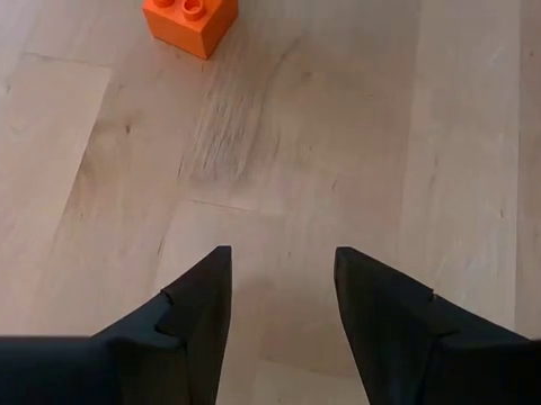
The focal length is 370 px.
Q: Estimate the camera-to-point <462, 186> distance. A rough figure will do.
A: 158 mm
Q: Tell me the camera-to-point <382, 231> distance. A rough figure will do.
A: 151 mm
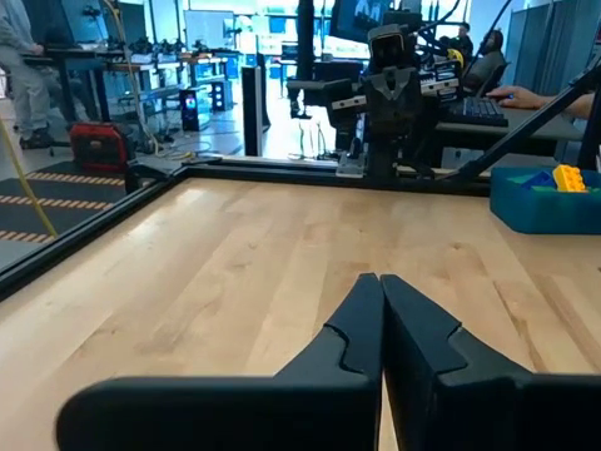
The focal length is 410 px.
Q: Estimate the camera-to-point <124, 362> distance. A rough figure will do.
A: 319 mm
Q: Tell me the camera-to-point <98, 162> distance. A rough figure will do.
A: 3537 mm
